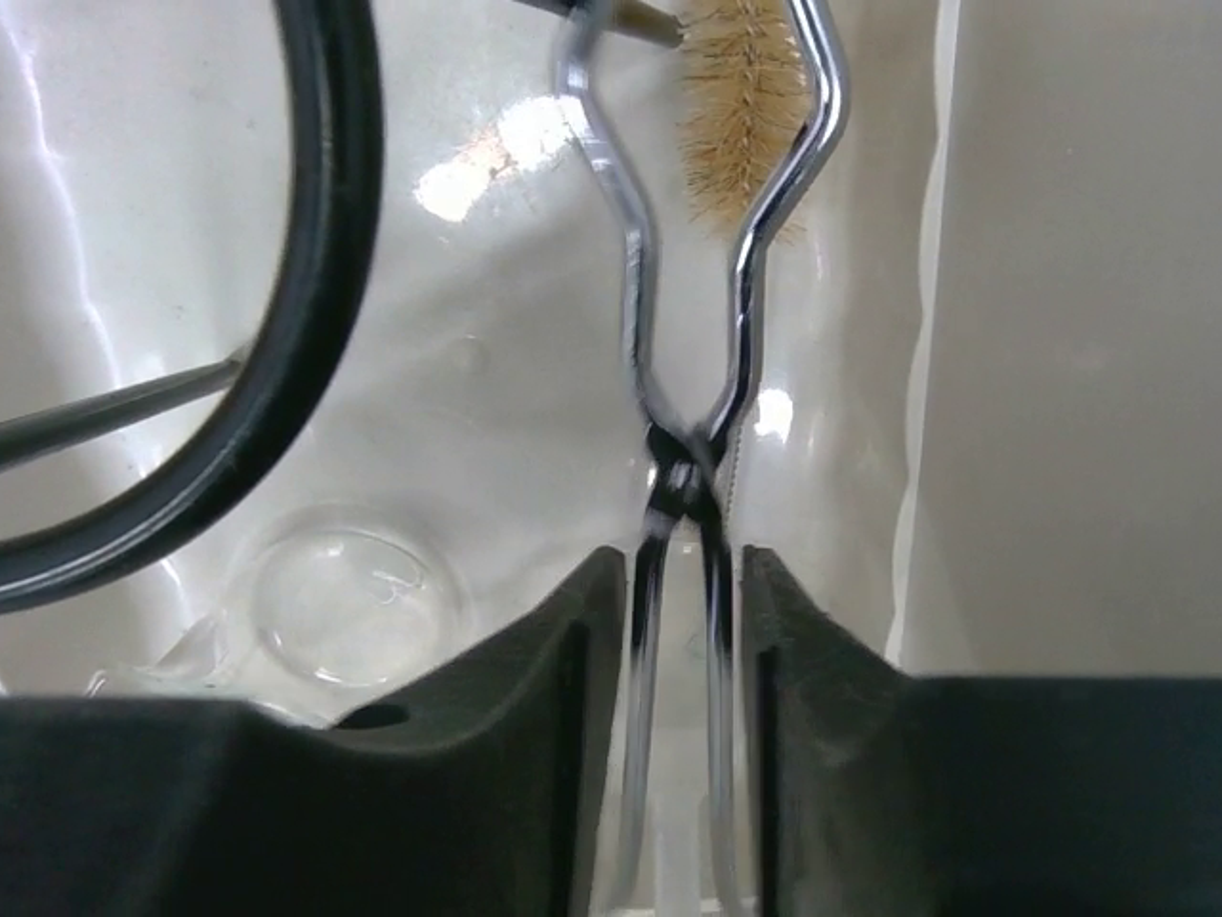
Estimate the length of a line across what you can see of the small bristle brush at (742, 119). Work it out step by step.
Actual size ≈ 2.4 cm
Edges: (684, 119), (804, 119)
Apparent size = 804 - 684 = 120 px
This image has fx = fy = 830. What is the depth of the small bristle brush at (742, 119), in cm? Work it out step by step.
Depth = focal length · actual size / apparent size = 830 · 2.4 / 120 = 16.6 cm
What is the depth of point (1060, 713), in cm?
3.4
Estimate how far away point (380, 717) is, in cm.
7.2
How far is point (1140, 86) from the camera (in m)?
0.093
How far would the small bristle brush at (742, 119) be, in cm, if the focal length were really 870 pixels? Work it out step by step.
Depth = focal length · actual size / apparent size = 870 · 2.4 / 120 = 17.4 cm
